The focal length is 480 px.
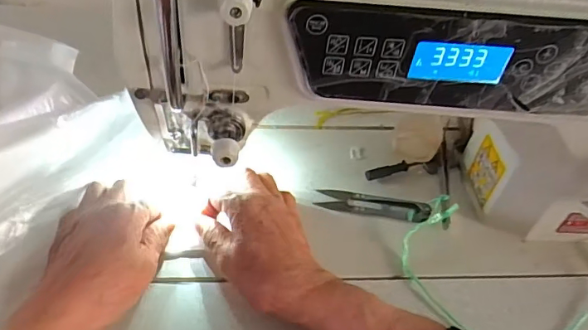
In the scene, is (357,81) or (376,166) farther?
(376,166)

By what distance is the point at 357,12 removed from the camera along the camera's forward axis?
25.9 centimetres

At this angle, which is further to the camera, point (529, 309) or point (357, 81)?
point (529, 309)

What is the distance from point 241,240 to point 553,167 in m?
0.230

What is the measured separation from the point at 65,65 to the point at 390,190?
1.138 ft

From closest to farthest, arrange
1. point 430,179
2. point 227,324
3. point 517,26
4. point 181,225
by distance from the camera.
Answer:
point 517,26, point 227,324, point 181,225, point 430,179

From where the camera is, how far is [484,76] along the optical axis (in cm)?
29.3

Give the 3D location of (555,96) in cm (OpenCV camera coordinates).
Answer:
(15.7, -4.1, 29.7)

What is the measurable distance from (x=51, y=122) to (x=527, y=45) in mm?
339

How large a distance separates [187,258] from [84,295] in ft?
0.346

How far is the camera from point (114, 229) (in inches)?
12.52

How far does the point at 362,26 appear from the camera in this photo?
0.870ft

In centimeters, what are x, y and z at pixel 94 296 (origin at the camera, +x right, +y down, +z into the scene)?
(-12.1, 8.0, 28.8)

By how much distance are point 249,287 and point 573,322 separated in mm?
241

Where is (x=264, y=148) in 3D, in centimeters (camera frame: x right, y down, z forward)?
(-2.9, -1.7, 47.2)

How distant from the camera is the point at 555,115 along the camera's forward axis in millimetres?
309

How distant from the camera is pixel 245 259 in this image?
32.6 centimetres

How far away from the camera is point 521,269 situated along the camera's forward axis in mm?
406

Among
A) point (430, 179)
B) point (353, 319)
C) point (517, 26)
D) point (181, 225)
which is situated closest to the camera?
point (517, 26)

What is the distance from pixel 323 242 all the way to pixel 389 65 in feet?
0.560

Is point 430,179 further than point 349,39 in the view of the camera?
Yes

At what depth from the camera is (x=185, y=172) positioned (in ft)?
1.396

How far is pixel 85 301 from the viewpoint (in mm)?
284
